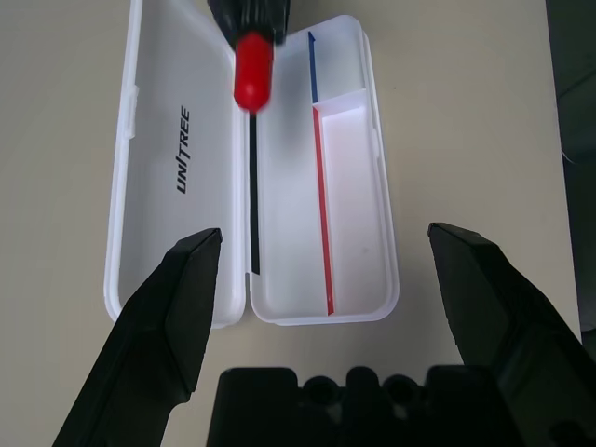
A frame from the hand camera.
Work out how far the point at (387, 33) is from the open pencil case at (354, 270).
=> They're about 0.160 m apart.
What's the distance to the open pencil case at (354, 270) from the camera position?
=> Approximately 0.211 m.
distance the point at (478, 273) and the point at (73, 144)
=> Around 0.371 m.
